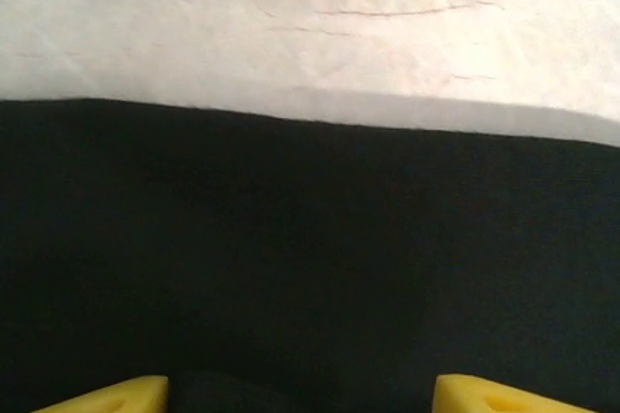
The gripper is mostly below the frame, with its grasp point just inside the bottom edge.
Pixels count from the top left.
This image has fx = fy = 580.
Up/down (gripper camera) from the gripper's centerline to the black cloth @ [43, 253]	up
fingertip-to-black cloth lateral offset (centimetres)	4.2 left
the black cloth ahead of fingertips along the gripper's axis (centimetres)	1.0
